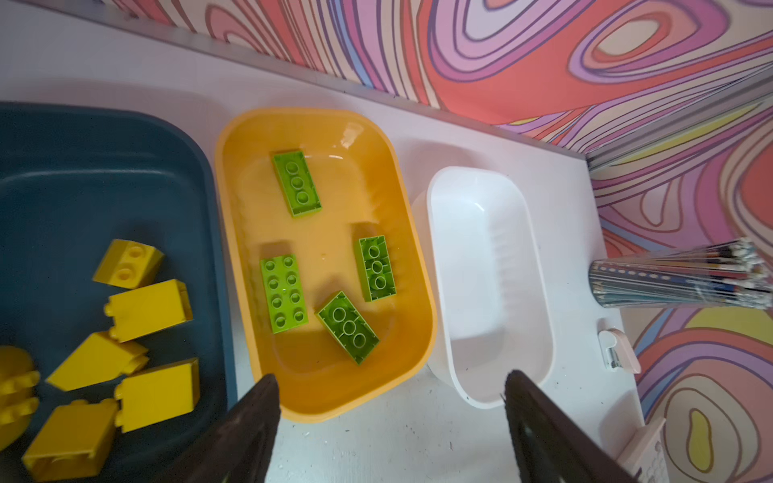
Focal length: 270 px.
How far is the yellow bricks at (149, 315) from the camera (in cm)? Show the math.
True size ≈ 3.2 cm
Opposite edges: (141, 288), (154, 332)
Size in pixels = √((154 - 141)² + (332 - 288)²) = 46 px
Depth = focal length · true size / size in pixels = 270 · 3.2 / 46 = 18.8 cm
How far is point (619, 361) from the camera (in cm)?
45.3
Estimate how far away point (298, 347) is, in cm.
26.2
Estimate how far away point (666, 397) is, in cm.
50.8
